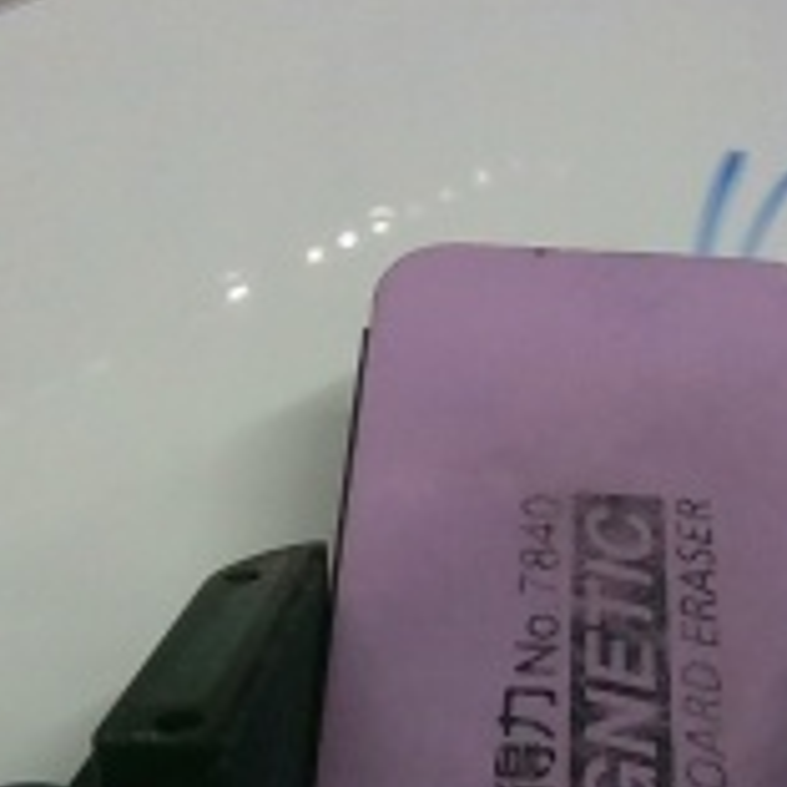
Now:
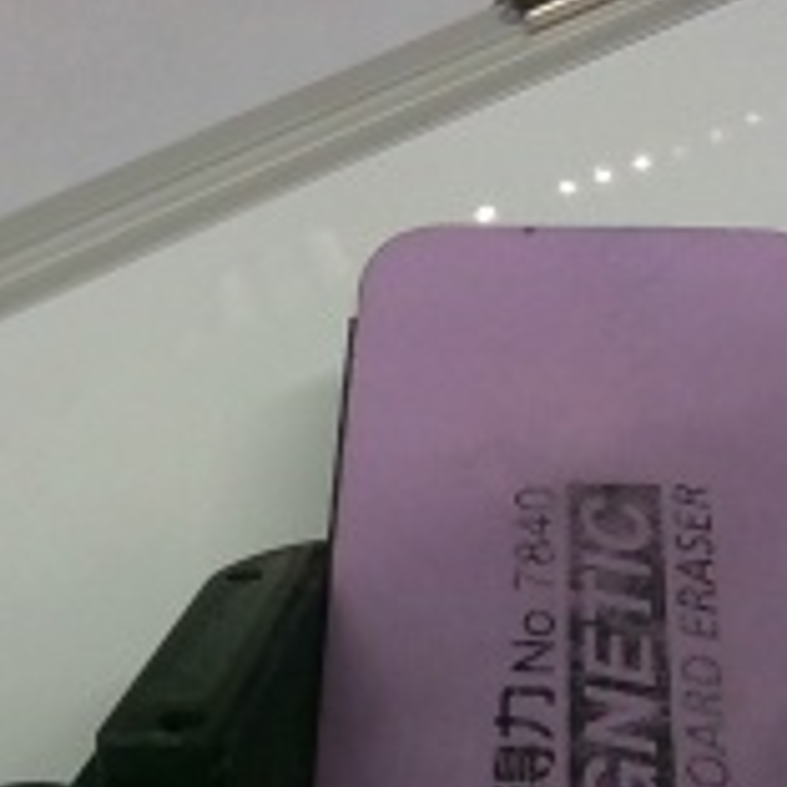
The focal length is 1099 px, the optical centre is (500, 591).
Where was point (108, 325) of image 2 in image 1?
out of view
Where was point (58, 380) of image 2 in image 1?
out of view
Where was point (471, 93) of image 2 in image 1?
out of view
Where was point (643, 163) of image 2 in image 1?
out of view
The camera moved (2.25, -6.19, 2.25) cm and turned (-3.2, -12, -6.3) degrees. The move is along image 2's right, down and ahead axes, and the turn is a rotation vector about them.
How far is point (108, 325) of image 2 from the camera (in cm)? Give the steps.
Match in image 1: out of view, so can't triangulate
Depth: about 15.5 cm
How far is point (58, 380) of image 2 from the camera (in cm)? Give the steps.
Match in image 1: out of view, so can't triangulate
Depth: about 15.2 cm
